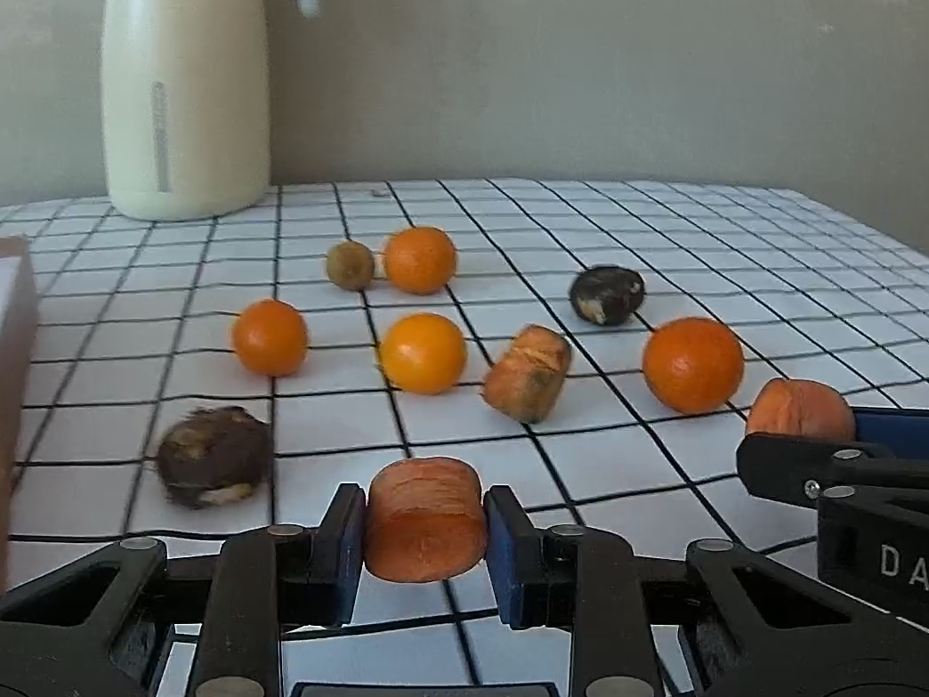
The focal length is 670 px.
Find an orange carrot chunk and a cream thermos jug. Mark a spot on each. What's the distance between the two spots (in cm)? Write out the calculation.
Orange carrot chunk: at (424, 517), depth: about 13.5 cm
Cream thermos jug: at (187, 48), depth: about 41.7 cm
Difference across the image: about 29.6 cm
Depth difference = 41.7 - 13.5 = 28.2 cm
Distance = sqrt(difference across the image^2 + depth difference^2) = sqrt(29.6^2 + 28.2^2) = 40.9 cm
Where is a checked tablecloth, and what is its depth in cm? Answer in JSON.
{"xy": [739, 262], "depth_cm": 44.3}
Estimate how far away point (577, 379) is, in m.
0.287
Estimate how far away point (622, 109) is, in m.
0.624
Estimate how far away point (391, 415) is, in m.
0.256
